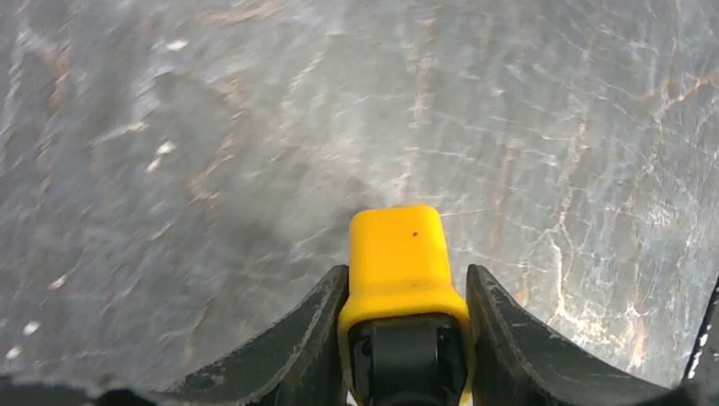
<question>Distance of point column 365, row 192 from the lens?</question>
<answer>About 19cm</answer>
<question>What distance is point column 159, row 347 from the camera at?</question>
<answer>About 17cm</answer>
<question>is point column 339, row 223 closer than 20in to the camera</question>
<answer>Yes</answer>
